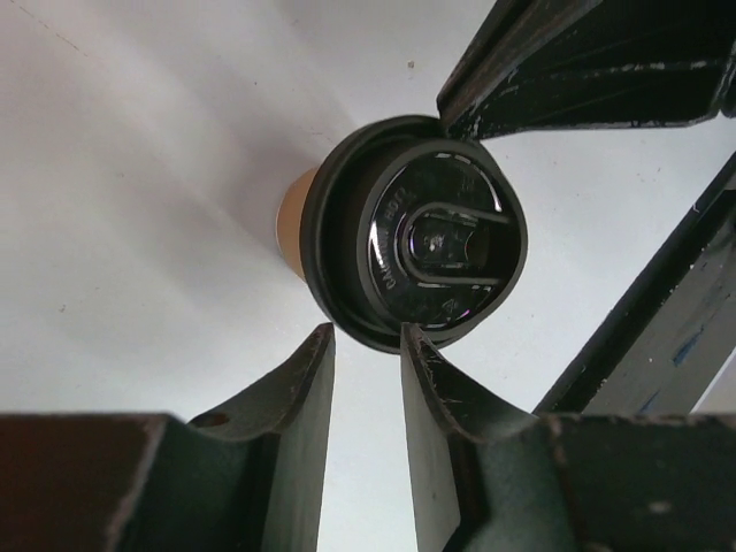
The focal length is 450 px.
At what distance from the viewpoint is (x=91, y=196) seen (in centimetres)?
19.7

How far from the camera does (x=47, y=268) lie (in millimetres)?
194

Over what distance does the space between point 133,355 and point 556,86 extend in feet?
0.689

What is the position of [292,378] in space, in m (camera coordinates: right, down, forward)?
(-0.018, 0.022, 0.099)

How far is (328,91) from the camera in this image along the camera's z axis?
235mm

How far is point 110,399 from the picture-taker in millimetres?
213

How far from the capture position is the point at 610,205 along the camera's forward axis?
339mm

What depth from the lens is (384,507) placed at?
0.293 meters

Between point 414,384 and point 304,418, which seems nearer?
point 304,418

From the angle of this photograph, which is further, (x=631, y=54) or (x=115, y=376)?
(x=115, y=376)

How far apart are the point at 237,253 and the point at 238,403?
15.2 cm

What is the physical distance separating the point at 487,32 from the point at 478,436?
0.400 ft

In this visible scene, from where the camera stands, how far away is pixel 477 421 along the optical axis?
2.93 inches

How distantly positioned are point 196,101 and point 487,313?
0.163m

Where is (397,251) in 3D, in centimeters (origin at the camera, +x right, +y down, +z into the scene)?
(0.8, -0.9, 14.7)

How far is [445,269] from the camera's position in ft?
0.516

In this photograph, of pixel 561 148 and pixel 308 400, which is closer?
pixel 308 400
